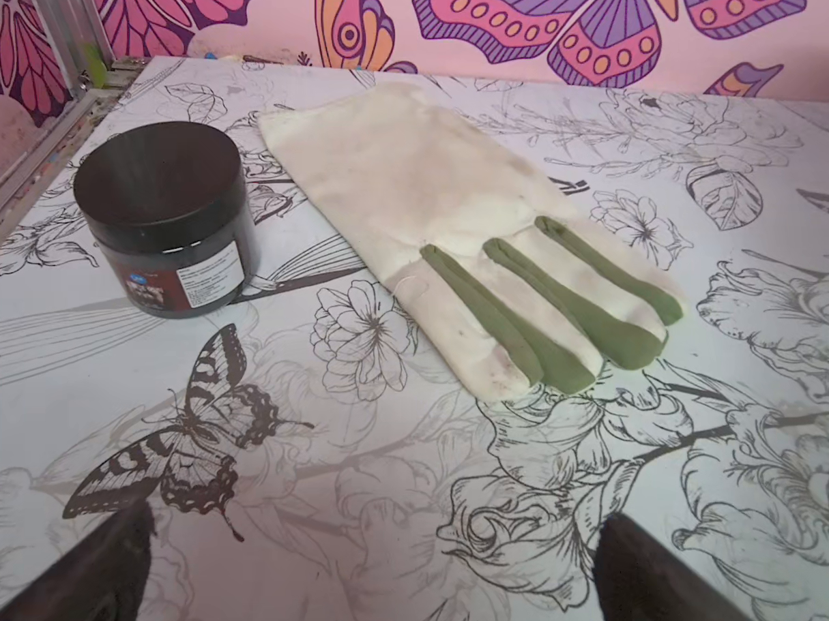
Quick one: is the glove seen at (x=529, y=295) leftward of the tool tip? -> no
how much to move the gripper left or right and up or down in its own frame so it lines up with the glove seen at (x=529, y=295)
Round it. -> 0.08 m to the right, then 0.02 m down
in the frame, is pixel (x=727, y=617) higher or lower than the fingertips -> lower
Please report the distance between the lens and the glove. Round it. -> approx. 0.22 m
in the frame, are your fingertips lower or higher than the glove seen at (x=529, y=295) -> lower
